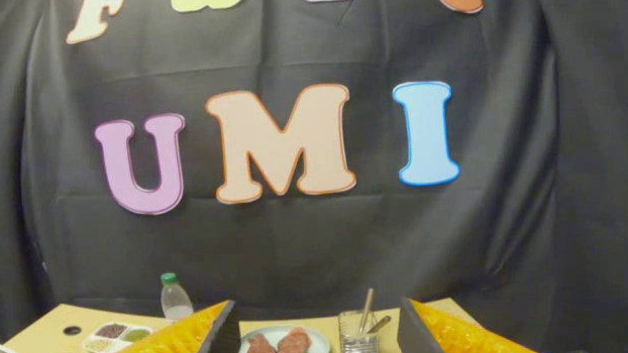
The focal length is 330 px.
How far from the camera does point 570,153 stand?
0.772m

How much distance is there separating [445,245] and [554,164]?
1.501ft

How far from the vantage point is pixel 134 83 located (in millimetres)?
852

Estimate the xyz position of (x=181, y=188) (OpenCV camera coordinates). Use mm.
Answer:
(-366, 36, 861)

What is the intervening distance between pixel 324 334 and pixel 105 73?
3.492ft

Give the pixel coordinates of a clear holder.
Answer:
(358, 339)

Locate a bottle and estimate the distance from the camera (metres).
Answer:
[176, 298], 0.591 metres

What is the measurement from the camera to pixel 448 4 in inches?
33.86

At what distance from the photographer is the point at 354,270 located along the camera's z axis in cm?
88.2

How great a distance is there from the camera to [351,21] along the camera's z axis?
0.864m

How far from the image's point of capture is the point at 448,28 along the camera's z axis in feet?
2.842

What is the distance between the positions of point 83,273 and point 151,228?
0.347 m

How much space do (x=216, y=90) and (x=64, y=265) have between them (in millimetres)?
817

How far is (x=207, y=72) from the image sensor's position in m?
0.858

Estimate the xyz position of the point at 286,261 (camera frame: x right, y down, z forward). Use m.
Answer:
(-0.077, 0.267, 0.874)

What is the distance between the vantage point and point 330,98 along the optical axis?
86.4cm

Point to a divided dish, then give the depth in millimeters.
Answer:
(115, 336), 605 millimeters
